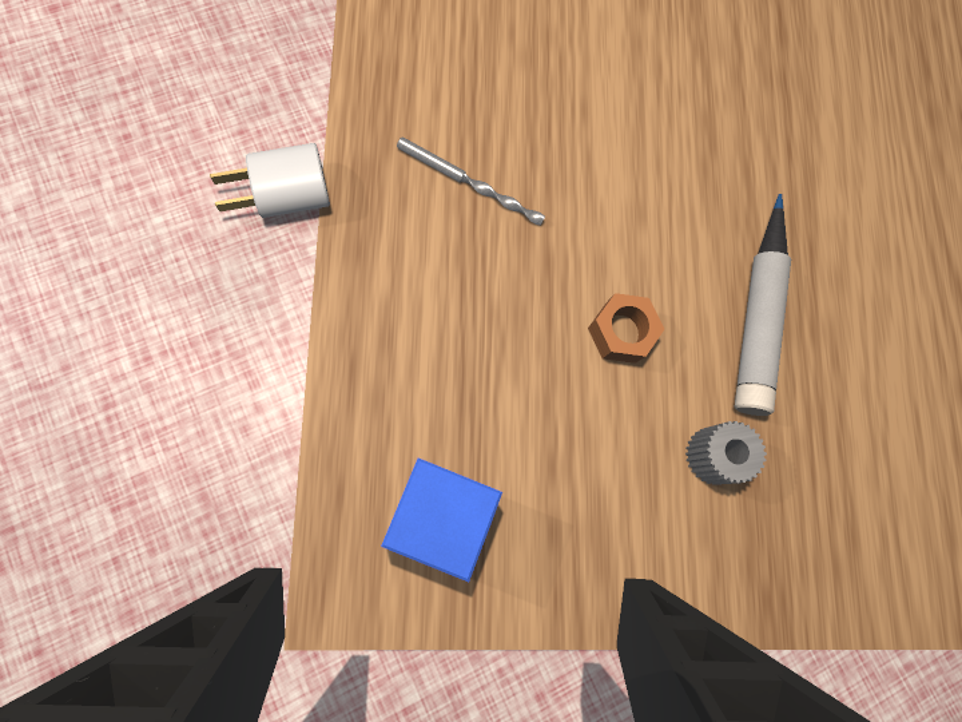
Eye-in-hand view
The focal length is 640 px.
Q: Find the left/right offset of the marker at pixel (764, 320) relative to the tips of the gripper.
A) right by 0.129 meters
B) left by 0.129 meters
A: A
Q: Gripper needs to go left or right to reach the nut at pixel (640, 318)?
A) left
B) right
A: B
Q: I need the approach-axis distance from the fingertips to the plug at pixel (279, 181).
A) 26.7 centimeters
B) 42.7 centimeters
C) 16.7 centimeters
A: C
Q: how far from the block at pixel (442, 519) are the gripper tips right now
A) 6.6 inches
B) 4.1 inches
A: B
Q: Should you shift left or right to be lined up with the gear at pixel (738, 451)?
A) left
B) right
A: B
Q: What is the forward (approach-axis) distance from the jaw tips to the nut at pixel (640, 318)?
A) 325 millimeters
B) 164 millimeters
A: B
